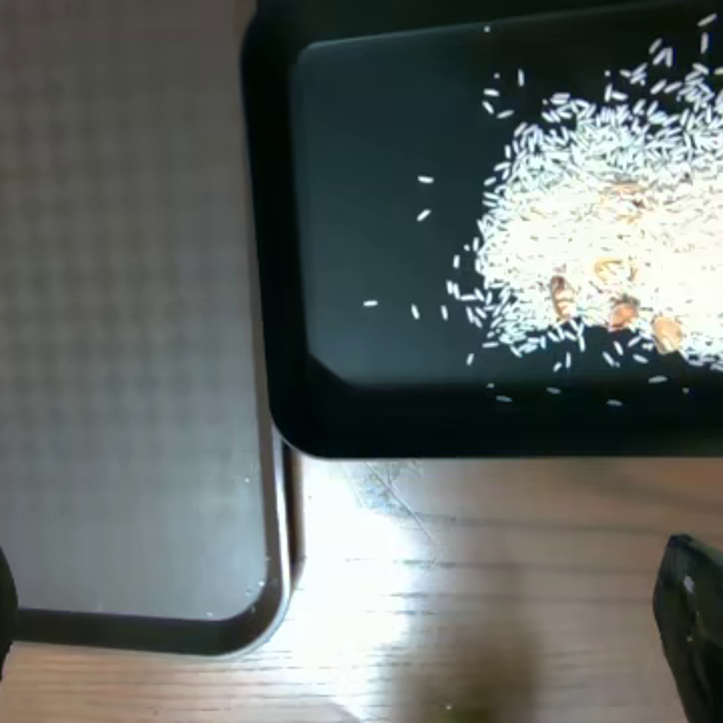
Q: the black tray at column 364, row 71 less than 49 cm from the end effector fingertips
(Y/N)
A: Y
